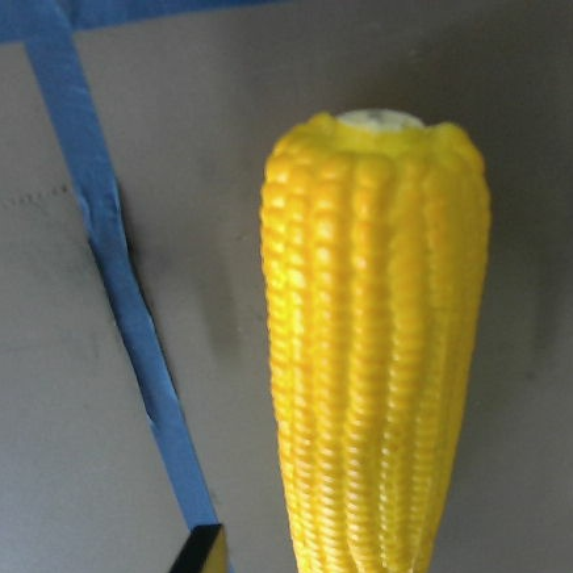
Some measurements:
Need to align with the corn at (375, 213): what's my horizontal and vertical correction in mm? Left: 9 mm / up: 82 mm
How far is the corn at (375, 213) from where the picture was taken in mm? About 117 mm
